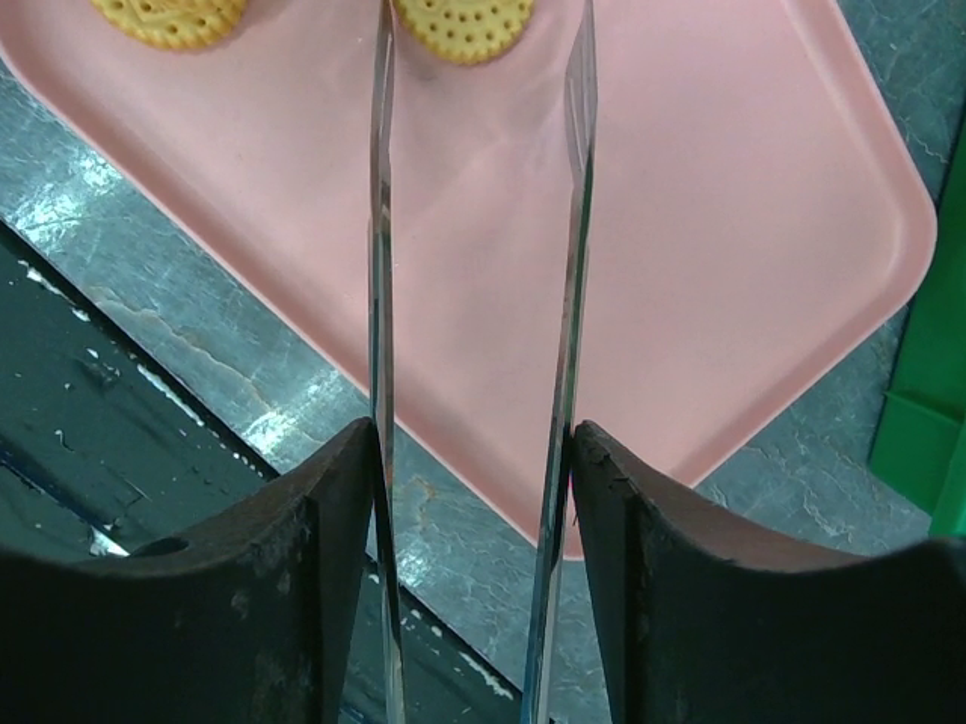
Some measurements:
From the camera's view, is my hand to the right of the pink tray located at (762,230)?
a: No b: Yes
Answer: a
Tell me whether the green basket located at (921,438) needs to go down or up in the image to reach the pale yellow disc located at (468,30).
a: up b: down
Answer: a
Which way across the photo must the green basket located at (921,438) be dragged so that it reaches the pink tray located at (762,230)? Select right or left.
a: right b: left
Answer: b
